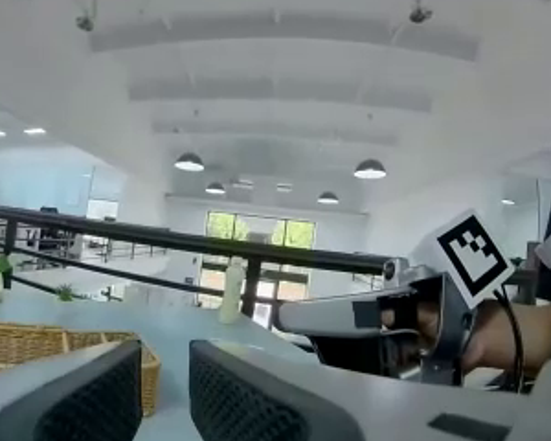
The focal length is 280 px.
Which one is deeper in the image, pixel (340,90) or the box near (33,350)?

pixel (340,90)

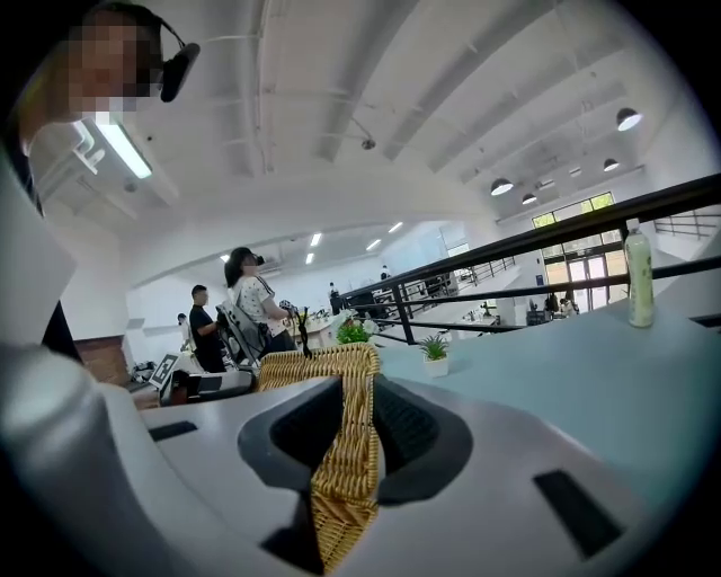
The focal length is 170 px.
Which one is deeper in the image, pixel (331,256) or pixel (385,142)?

pixel (331,256)

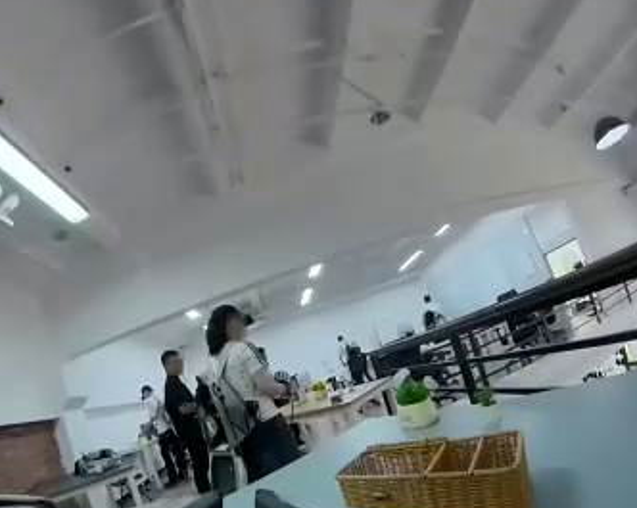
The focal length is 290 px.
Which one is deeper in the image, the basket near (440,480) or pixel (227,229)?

pixel (227,229)

